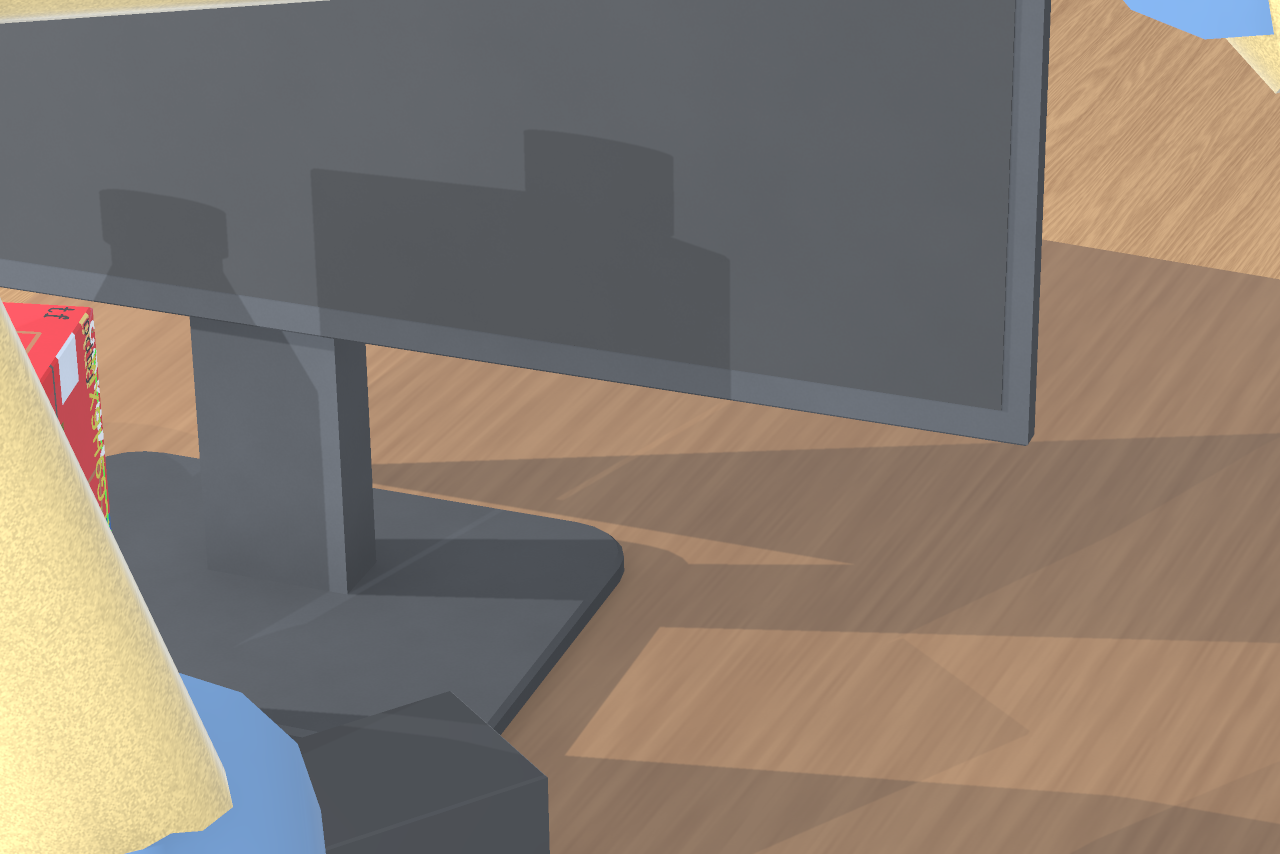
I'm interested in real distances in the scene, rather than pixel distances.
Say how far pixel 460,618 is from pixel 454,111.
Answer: approx 0.19 m
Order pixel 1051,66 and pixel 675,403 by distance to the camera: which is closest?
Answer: I'd say pixel 675,403.
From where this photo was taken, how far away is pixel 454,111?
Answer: Maybe 1.24 m.
